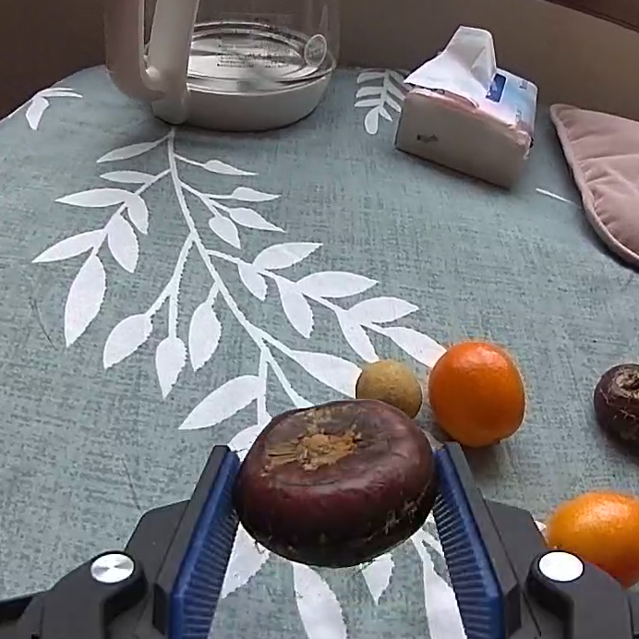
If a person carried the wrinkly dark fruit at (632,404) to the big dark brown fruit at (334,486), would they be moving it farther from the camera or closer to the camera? closer
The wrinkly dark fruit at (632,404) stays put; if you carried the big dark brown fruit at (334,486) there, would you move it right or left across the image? right
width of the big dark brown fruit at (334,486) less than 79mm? yes
